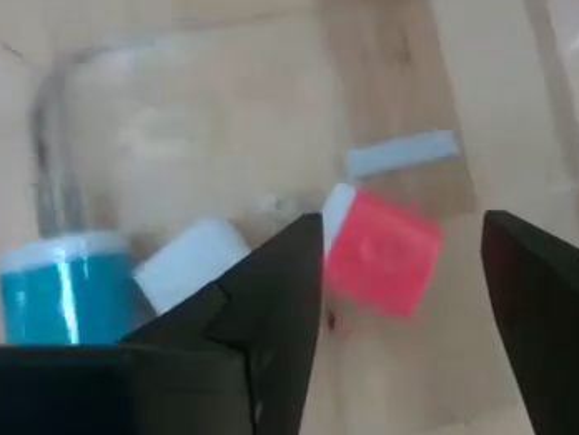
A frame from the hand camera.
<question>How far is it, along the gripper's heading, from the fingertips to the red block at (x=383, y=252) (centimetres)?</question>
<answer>3.2 centimetres.</answer>
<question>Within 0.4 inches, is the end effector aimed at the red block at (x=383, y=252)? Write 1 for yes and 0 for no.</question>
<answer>0</answer>
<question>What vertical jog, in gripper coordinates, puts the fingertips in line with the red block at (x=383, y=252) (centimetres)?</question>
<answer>2.4 centimetres down.</answer>
